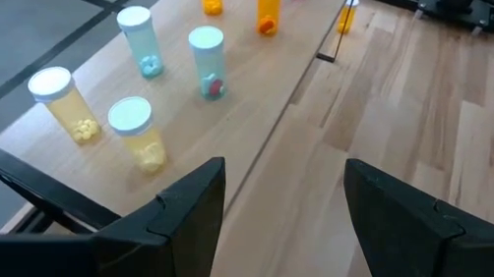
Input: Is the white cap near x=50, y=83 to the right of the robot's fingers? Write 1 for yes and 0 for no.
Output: 0
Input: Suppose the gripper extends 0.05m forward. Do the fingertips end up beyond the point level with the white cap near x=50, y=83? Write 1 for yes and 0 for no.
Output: 0
